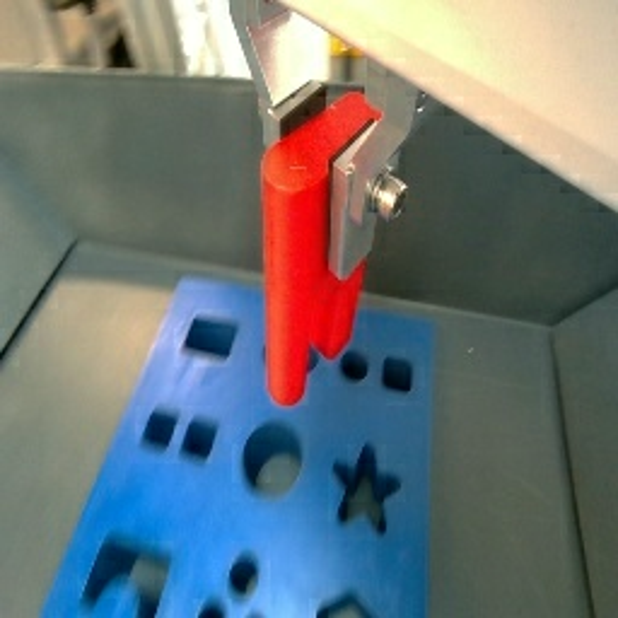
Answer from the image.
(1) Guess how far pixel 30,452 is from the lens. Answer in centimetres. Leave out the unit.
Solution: 33.4
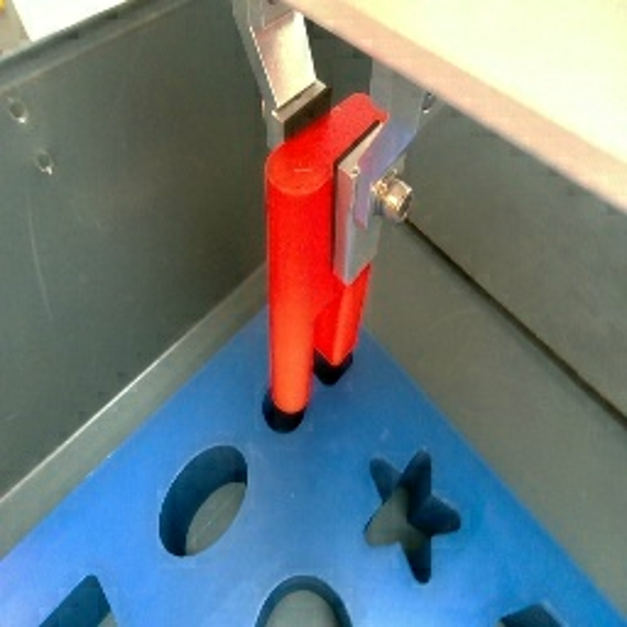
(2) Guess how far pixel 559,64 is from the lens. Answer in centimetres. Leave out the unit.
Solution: 6.2
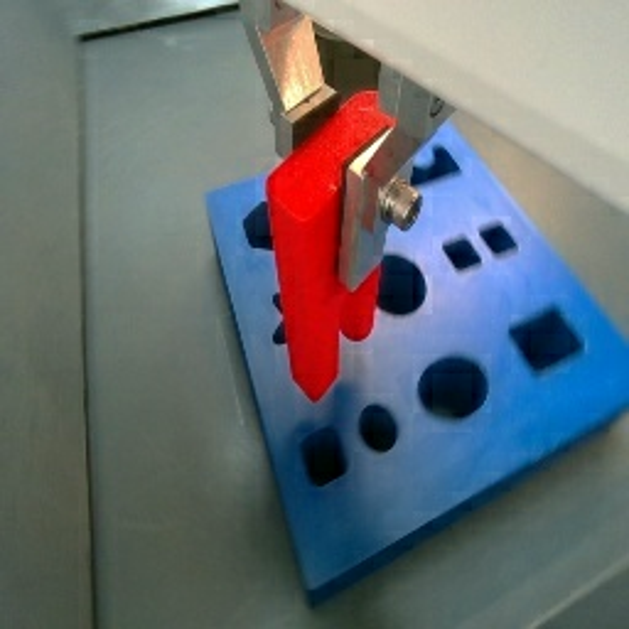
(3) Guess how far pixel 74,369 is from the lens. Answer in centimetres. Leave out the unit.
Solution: 27.5
